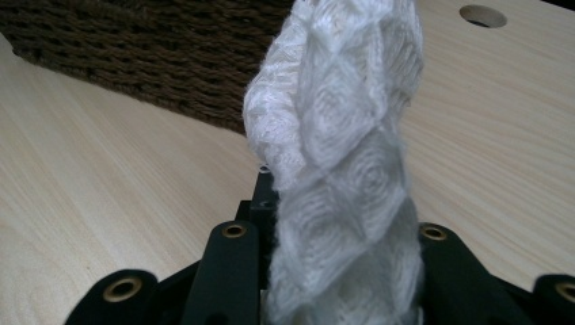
So how far away from us is the light wooden tabletop at pixel (82, 188) in this picture?
(1) 9.1 centimeters
(2) 38.2 centimeters
(3) 78.2 centimeters
(4) 18.7 centimeters
4

Who's closer to the camera, the crumpled white knitted cloth at pixel (339, 168) or pixel (461, 199)?
(1) pixel (461, 199)
(2) the crumpled white knitted cloth at pixel (339, 168)
2

How far is the brown woven basket at pixel (149, 46) from where the picture was taken?
(1) 19.2 centimeters
(2) 11.3 centimeters
1

